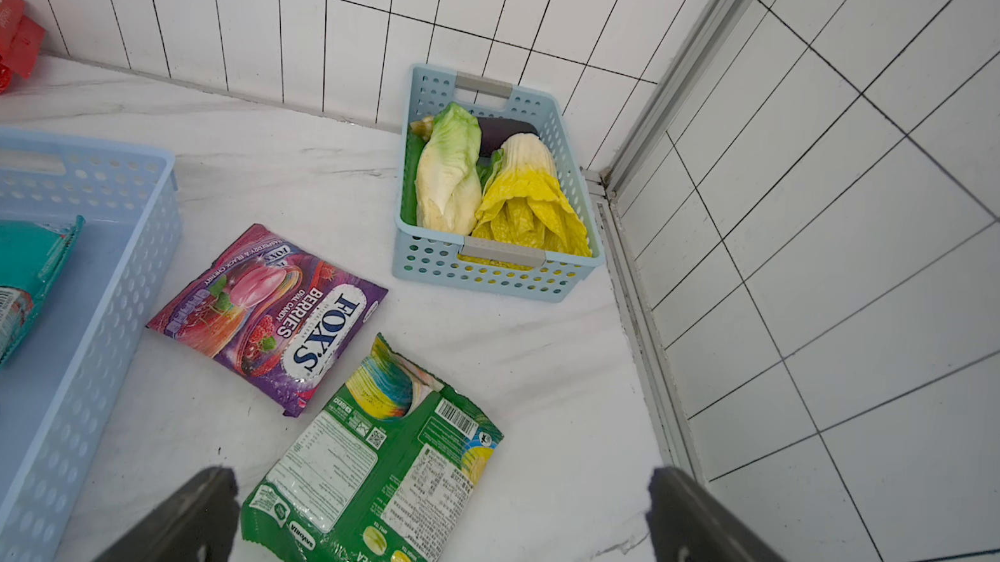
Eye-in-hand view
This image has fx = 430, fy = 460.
[INFO] forward distance from the gripper tips along the tool axis to the green bag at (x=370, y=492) (inches): 6
[INFO] the green bag offset left or right of the fingertips (inches; count right as positive): -2
[INFO] the green bag vertical alignment error from the gripper's centerline, hand camera (inches; use signs: + is up): -8
